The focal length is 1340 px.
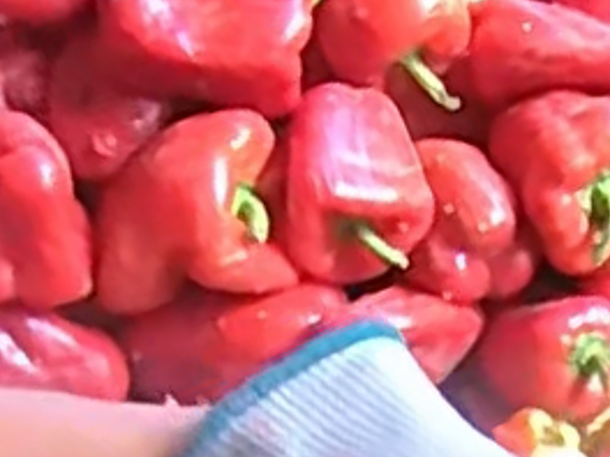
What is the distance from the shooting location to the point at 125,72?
0.632 m

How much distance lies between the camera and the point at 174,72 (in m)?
0.625

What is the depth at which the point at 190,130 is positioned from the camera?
63.3 cm

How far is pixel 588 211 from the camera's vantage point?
2.048ft

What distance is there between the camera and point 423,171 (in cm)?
65.1

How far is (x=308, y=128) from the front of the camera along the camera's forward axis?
64.2 cm

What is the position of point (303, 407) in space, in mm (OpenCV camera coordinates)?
(0, 33, 253)

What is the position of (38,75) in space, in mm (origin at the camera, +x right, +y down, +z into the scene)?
(-123, -72, 655)

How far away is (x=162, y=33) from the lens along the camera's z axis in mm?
608

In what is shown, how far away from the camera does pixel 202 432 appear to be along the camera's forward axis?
24.9 centimetres

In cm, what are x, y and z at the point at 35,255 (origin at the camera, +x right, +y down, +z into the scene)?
(-12.0, 1.2, 63.6)

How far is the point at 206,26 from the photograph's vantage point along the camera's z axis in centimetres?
61.0
